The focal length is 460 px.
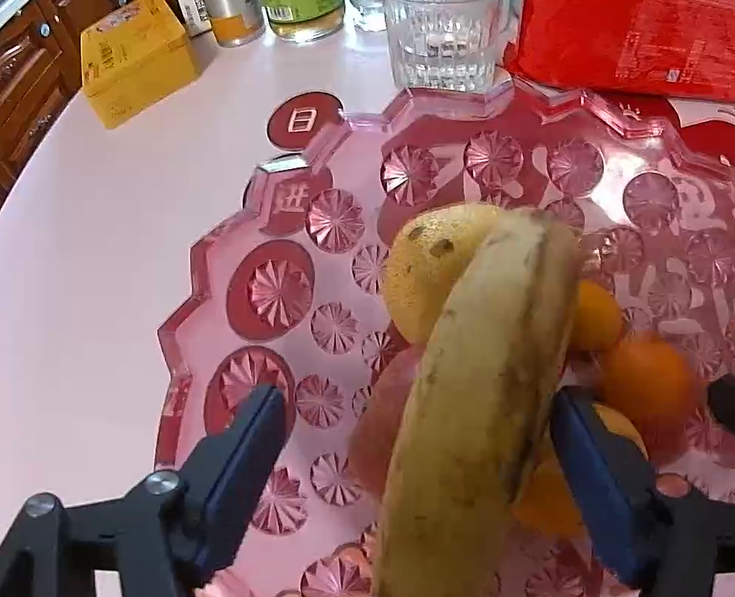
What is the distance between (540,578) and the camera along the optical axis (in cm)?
16.3

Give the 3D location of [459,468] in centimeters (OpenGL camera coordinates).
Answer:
(2.0, -3.8, -9.5)

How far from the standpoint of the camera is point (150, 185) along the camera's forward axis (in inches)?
11.90

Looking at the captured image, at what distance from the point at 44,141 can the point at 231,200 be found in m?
0.28

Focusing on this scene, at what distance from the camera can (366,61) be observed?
337 mm

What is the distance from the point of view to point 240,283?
183 millimetres

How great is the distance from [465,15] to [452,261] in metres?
0.18

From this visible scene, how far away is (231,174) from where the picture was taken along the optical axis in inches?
11.58

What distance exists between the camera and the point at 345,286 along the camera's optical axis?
210 mm

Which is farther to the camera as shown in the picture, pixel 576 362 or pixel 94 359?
pixel 94 359

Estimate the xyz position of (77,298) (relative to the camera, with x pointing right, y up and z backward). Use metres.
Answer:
(-0.196, -0.003, -0.264)

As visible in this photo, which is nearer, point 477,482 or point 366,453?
point 477,482

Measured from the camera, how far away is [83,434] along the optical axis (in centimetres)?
22.0

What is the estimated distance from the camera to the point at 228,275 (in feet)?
0.59

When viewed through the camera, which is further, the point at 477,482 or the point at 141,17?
the point at 141,17

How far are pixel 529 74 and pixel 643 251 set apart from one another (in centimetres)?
17.5

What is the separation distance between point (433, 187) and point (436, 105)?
41mm
